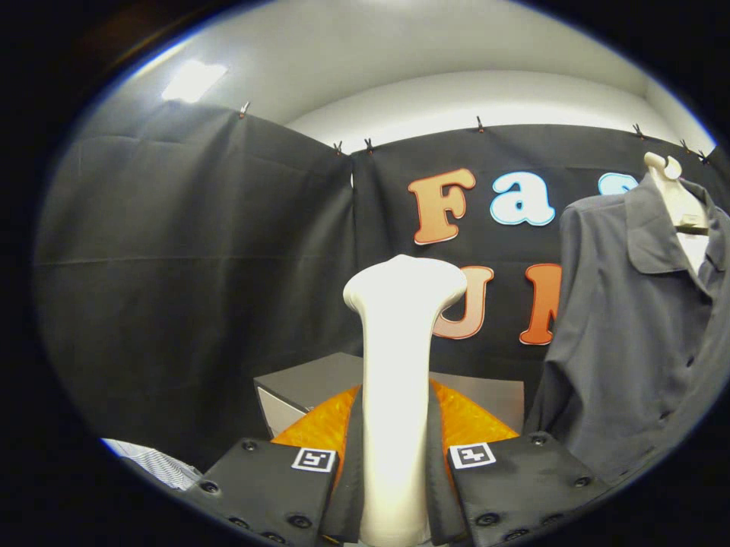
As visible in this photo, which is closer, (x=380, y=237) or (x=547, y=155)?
(x=547, y=155)

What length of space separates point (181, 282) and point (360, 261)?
79.4cm

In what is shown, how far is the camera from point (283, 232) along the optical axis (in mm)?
851

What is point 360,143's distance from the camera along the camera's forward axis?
4.141ft

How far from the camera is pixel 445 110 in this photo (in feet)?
3.64

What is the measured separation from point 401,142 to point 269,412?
1360 millimetres

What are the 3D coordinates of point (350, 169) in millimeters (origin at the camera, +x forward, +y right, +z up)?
(1214, -87, 629)

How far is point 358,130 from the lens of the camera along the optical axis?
1.49 meters

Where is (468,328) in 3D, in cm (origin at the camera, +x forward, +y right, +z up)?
(85.3, 38.6, -23.7)

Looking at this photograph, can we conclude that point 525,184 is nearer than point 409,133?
Yes

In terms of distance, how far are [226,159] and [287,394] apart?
2.595 ft

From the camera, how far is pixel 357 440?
0.244 ft

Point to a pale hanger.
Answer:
(676,194)

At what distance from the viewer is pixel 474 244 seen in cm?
86.6

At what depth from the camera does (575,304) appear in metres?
0.21

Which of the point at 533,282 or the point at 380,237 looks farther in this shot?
the point at 380,237

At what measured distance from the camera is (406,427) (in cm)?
8.5

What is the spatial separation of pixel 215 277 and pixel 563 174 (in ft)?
4.10
